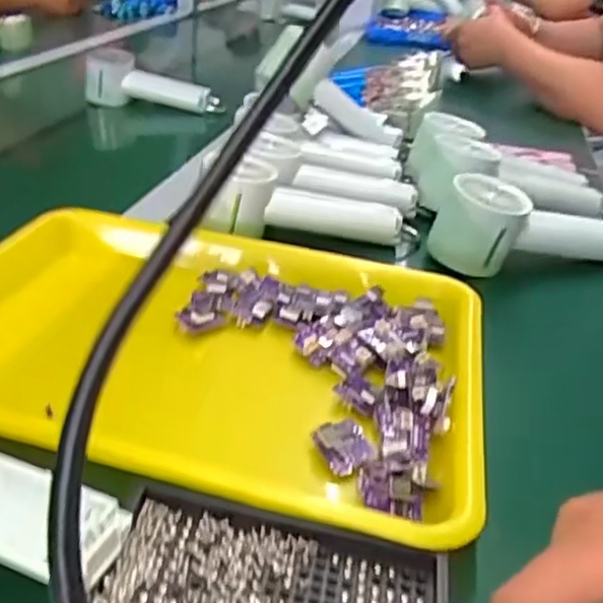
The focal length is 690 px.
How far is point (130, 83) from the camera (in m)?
0.938
